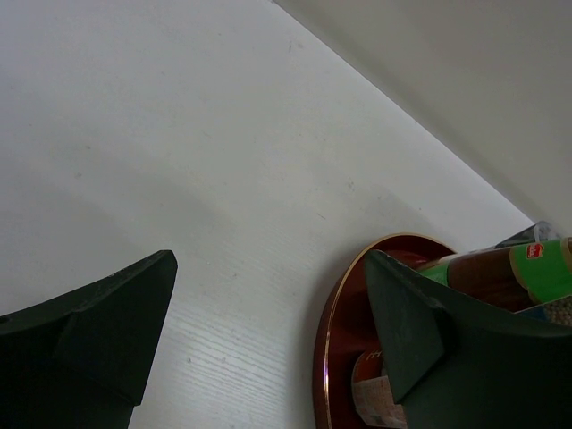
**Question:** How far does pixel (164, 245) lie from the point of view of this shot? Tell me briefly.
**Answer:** Estimated at 248 mm.

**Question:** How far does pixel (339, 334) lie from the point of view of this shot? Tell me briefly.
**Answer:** Estimated at 291 mm.

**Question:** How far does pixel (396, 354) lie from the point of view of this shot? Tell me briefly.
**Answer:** Estimated at 109 mm.

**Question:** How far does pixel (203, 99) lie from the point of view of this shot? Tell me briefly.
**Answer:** Estimated at 322 mm.

